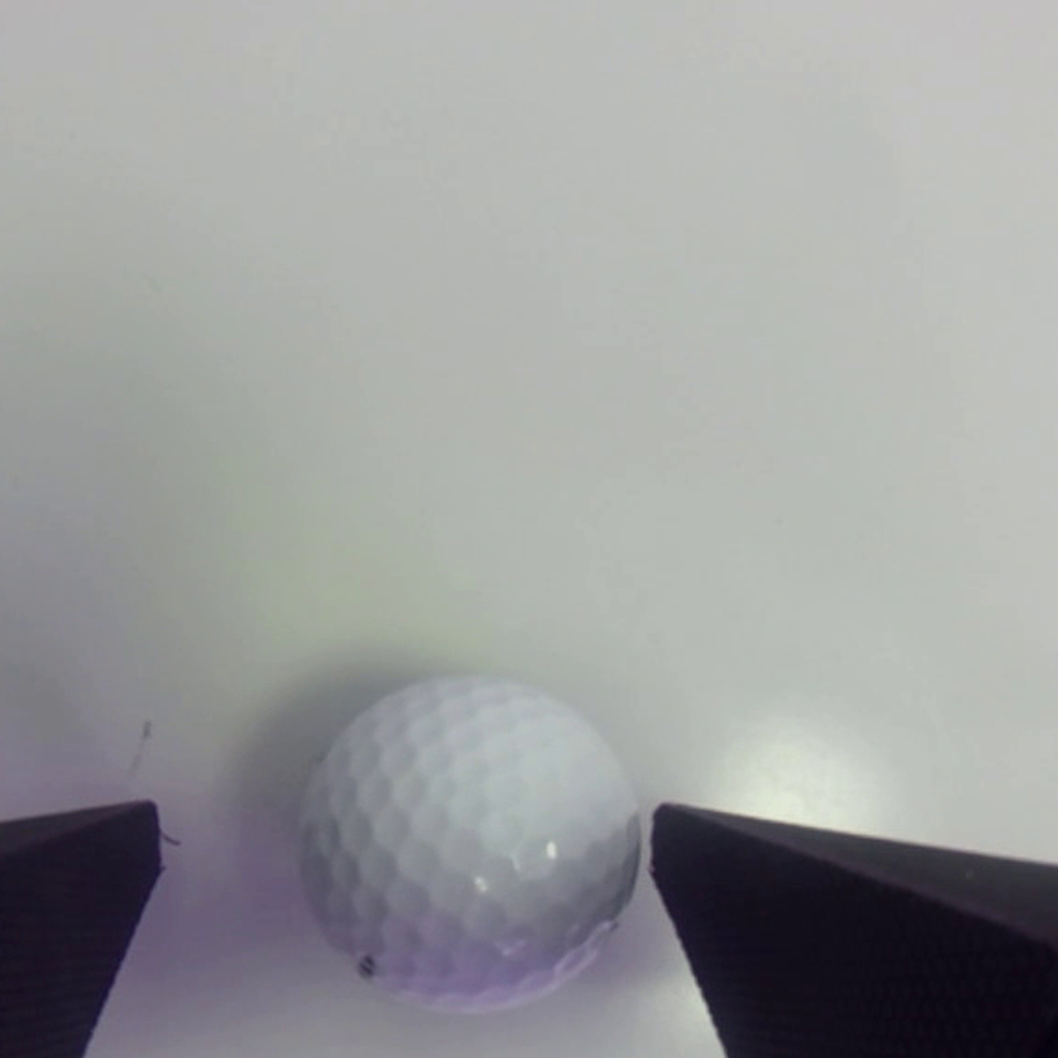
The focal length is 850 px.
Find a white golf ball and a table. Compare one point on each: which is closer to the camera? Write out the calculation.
White golf ball: pixel (468, 842), depth ≈ 9.2 cm
Table: pixel (451, 355), depth ≈ 14.0 cm
Depths: 9.2 < 14.0
Closer to the camera: white golf ball
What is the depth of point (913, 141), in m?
0.150
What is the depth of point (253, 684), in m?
0.132
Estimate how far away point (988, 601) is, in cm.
13.2
